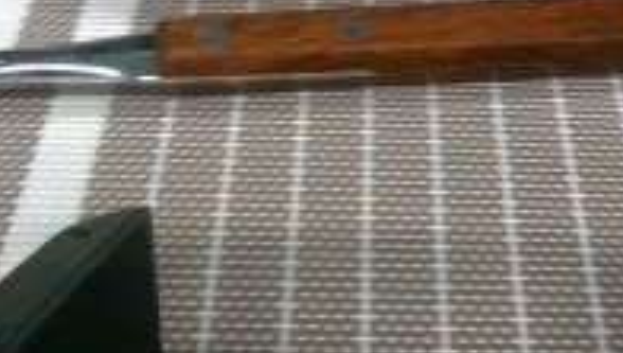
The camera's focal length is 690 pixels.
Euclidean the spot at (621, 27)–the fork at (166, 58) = 3.5 in
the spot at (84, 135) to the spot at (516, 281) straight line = 3.3 in
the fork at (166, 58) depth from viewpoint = 5.2 in
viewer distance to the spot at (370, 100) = 5.4 in
